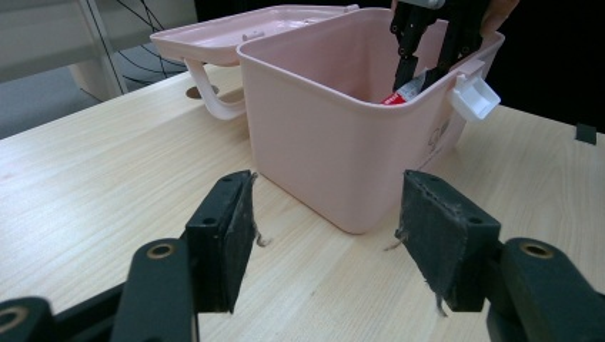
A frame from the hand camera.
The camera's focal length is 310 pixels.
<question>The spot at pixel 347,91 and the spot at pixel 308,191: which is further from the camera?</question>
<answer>spot at pixel 347,91</answer>
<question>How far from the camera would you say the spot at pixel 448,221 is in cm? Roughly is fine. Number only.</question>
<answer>8</answer>
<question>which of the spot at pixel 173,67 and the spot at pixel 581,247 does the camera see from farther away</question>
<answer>spot at pixel 173,67</answer>
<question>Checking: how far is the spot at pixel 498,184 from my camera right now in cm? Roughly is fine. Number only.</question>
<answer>32</answer>
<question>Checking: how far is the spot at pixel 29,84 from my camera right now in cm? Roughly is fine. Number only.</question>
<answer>184</answer>
